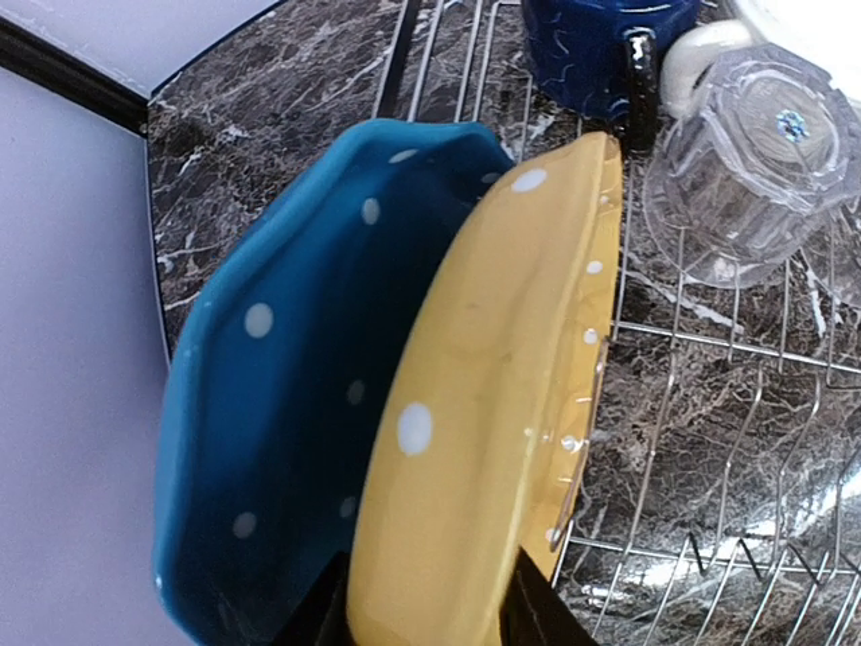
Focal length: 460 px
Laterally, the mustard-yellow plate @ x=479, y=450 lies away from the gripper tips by 0.007 m right.
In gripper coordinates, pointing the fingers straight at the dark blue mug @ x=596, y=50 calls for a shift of 0.072 m right and 0.127 m up.
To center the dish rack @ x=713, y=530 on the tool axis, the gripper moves 0.160 m right and 0.099 m down.
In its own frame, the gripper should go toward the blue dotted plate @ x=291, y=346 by 0.032 m left and 0.041 m up.
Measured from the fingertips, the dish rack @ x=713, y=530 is 0.203 m away.
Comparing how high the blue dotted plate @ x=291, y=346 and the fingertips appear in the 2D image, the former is higher.
